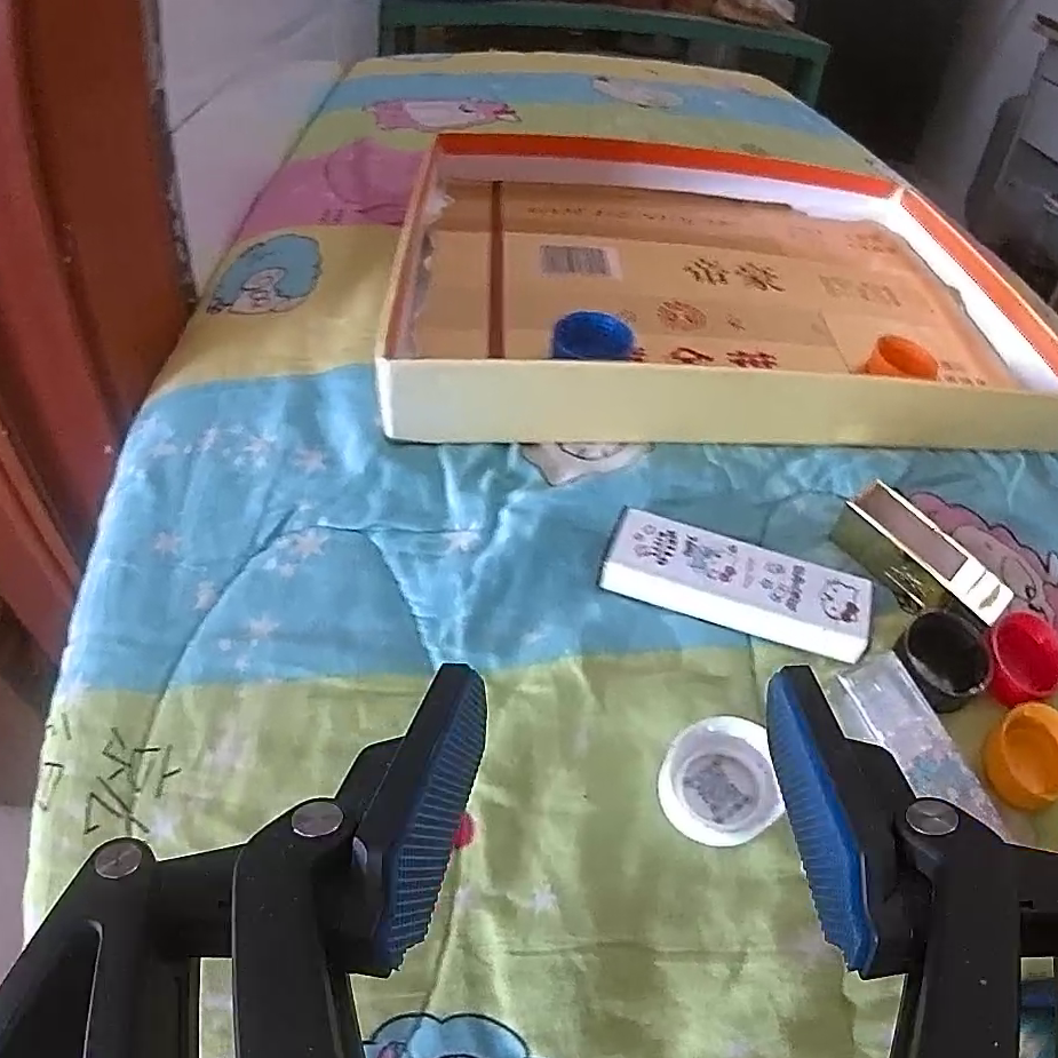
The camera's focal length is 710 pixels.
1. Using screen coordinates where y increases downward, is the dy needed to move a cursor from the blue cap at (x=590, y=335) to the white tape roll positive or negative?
positive
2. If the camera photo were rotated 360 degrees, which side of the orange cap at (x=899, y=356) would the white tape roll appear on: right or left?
left
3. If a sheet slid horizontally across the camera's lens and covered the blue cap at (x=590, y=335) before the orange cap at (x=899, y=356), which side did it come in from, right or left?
left
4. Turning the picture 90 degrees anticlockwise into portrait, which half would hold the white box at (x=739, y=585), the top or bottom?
top
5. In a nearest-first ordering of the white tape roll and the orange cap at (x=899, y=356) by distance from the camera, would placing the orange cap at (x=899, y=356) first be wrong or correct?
wrong
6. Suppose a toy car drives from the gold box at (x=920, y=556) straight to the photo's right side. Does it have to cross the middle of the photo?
no
